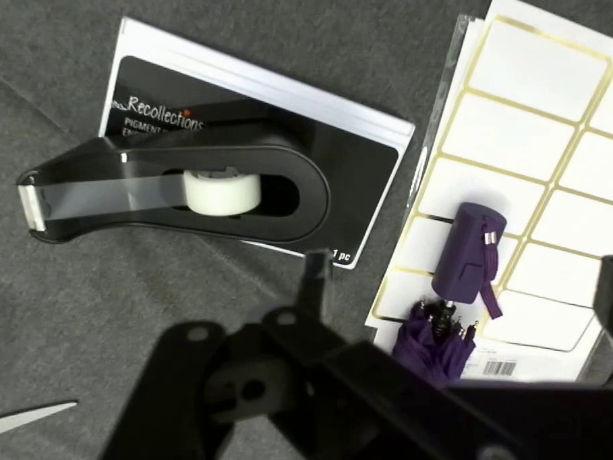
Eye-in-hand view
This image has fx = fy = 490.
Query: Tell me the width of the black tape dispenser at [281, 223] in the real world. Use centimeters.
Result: 6.1 cm.
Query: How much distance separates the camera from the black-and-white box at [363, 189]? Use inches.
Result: 14.7 in.
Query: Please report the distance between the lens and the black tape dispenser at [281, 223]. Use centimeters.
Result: 30.4 cm.
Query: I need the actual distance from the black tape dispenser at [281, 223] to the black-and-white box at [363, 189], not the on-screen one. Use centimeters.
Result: 8.8 cm.
